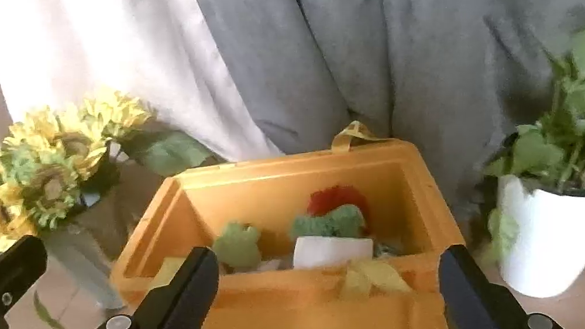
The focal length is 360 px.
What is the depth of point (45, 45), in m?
0.357
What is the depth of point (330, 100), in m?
0.409
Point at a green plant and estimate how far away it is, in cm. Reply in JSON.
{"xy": [556, 224], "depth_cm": 26.9}
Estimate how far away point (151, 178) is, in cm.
44.2
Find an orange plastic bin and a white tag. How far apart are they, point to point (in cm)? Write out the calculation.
Orange plastic bin: at (310, 323), depth ≈ 28.1 cm
White tag: at (334, 252), depth ≈ 31.2 cm
Difference across the image ≈ 6.0 cm
Depth difference = 31.2 - 28.1 = 3.1 cm
Total distance = sqrt(difference across the image^2 + depth difference^2) = sqrt(6.0^2 + 3.1^2) = 6.8 cm
